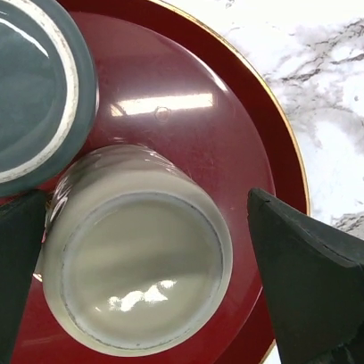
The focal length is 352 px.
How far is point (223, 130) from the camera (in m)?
0.235
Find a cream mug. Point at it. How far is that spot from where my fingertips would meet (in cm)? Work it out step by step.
Where the fingertips would meet: at (145, 198), depth ~ 14.9 cm
Cream mug: at (139, 270), depth ~ 13.6 cm
Forward = object depth - fingertip depth = 13.6 - 14.9 = -1.3 cm
Right of the fingertips ~ -0.2 cm
Down from the fingertips ~ 2.7 cm
Distance = sqrt(forward**2 + right**2 + down**2) = sqrt((-1.3)**2 + (-0.2)**2 + 2.7**2) = 3.0 cm
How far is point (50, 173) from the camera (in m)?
0.131
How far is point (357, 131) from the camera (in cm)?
26.1
